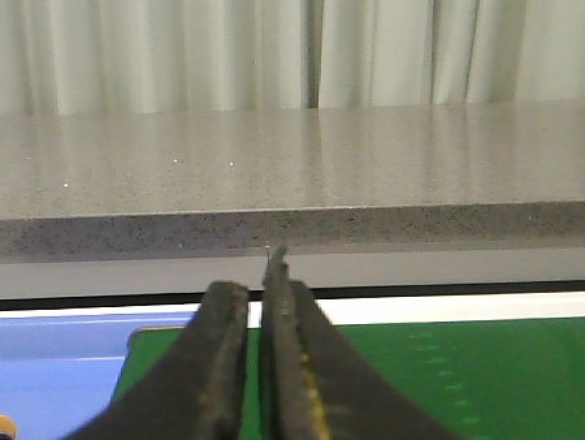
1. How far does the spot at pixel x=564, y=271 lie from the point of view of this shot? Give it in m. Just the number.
0.651
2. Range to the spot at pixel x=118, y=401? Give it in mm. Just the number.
76
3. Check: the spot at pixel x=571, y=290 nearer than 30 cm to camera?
no
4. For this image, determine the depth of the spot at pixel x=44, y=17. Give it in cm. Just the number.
112.5
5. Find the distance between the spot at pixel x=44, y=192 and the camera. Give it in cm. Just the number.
67.9
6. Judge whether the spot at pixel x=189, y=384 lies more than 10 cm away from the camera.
no
